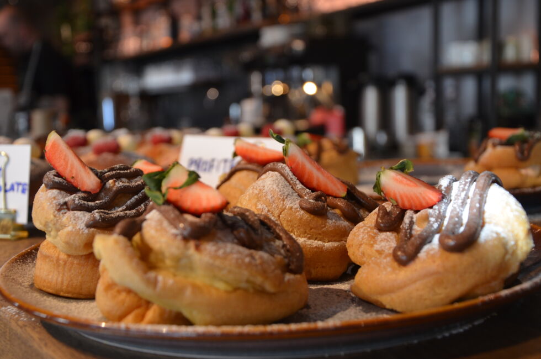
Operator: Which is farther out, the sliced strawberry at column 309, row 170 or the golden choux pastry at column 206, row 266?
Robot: sliced strawberry
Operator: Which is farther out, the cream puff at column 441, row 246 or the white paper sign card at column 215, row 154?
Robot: white paper sign card
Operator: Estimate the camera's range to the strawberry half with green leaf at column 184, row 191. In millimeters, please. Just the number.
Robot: 357
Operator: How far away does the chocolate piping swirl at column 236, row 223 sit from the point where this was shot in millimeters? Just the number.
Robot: 362
